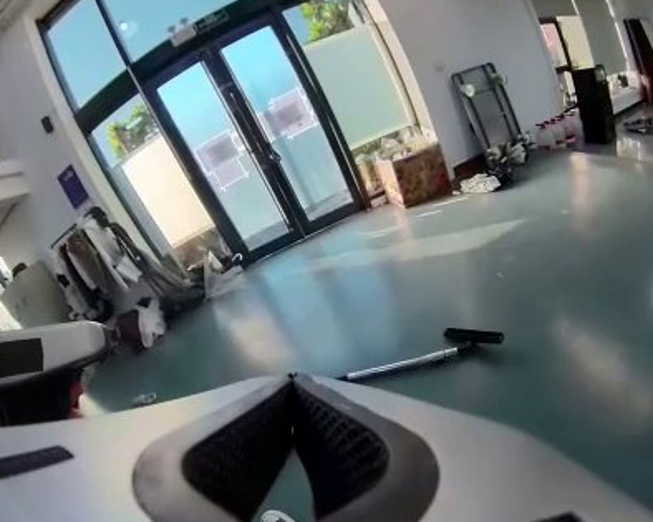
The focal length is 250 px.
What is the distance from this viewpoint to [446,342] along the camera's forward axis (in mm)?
1051

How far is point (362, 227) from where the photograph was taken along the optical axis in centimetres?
251.0

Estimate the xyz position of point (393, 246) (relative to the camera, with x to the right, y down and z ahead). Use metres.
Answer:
(0.530, -0.116, 1.956)

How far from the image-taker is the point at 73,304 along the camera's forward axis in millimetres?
1982

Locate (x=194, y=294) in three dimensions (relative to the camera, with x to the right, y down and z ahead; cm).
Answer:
(-146.8, 38.0, 254.9)

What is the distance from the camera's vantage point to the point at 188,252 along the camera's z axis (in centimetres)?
281.4

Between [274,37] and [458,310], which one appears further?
[274,37]

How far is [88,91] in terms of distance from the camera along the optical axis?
66.69 inches

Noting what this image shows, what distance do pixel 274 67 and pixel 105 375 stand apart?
3.762m

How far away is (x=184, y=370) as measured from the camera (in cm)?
160.6

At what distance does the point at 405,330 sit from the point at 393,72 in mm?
2637

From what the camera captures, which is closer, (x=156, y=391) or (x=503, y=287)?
(x=503, y=287)

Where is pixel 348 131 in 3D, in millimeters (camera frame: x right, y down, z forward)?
(266, -1403, 2546)

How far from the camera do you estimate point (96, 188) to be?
1948 mm

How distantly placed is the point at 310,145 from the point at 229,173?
0.931m

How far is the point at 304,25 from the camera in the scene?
78.76 inches

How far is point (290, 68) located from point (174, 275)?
100.59 inches

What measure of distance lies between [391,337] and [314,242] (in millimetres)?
1672

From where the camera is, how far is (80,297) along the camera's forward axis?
1991 millimetres

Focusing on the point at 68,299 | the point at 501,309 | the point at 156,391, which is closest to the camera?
the point at 501,309

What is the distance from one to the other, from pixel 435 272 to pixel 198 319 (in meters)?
2.160

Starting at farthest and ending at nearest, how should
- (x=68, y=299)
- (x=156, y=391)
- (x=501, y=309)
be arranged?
(x=68, y=299), (x=156, y=391), (x=501, y=309)
